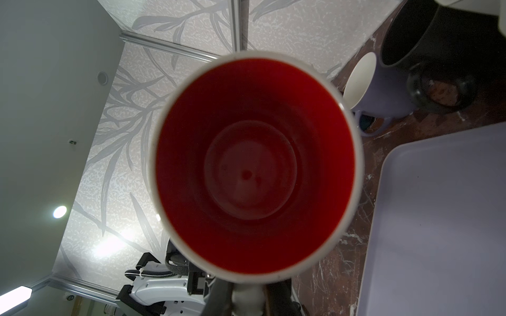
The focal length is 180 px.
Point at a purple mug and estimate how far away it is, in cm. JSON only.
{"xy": [375, 94], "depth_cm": 27.2}
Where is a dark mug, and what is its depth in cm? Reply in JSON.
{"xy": [447, 44], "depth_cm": 17.5}
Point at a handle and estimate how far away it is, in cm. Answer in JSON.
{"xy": [429, 104], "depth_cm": 19.1}
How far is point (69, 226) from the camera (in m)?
0.761
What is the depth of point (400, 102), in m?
0.274
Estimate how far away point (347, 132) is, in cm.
6.9
